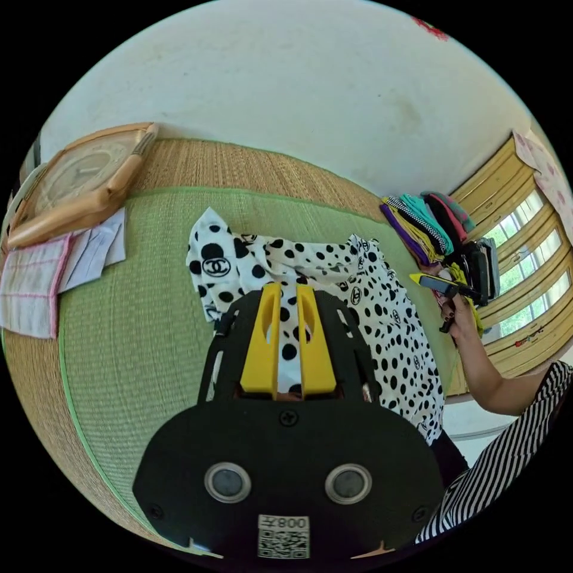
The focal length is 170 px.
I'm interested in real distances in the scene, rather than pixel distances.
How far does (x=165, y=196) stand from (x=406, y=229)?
0.930 m

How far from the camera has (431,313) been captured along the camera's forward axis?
1.846ft

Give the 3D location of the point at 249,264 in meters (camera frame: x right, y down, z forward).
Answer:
(-0.057, -0.039, 0.244)

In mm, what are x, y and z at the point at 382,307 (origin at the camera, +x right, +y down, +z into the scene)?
(242, 42, 385)

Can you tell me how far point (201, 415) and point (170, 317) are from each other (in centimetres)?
18.6

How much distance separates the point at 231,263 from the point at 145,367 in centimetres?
18.4

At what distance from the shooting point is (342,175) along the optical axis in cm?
66.9

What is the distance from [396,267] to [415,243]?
297mm

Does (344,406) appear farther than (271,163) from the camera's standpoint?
No

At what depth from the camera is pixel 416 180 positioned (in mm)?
776

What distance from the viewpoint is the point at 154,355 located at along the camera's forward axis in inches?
6.22

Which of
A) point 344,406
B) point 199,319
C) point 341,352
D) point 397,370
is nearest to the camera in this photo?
point 344,406

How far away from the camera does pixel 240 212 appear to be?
305 millimetres

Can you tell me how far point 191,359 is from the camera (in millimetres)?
179

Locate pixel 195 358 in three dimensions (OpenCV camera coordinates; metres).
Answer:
(-0.115, 0.084, 0.182)

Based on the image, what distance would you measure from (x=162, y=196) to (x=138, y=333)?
25.8 cm

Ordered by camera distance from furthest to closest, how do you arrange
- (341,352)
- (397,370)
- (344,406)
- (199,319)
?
(397,370)
(199,319)
(341,352)
(344,406)

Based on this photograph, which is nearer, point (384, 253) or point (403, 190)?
point (384, 253)

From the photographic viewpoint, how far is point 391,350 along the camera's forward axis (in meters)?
0.341

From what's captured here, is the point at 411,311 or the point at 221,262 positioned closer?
the point at 221,262

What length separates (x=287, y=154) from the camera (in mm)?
507

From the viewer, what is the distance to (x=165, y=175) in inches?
10.18

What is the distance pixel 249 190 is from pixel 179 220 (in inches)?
7.19
